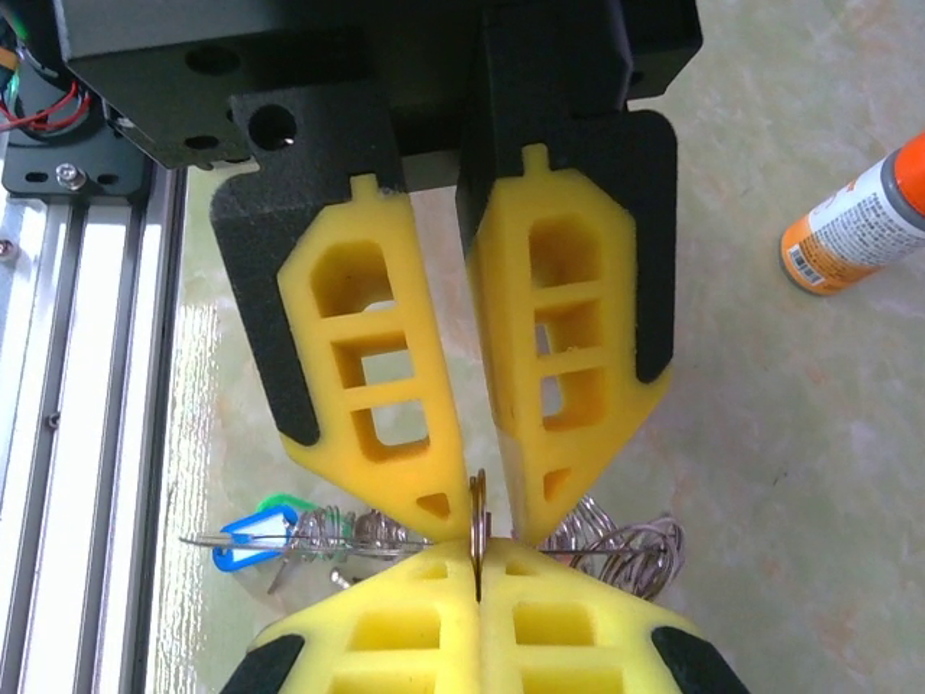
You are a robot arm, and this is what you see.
[request] Based on this wrist cam shot, is the blue-headed key at (x=253, y=538) left of where the TCP is now? Write 1 for yes and 0 for no.
[reply] 1
[request] How far does the hand have to reach forward to get level with the blue-headed key at (x=253, y=538)? Round it.
[reply] 5 in.
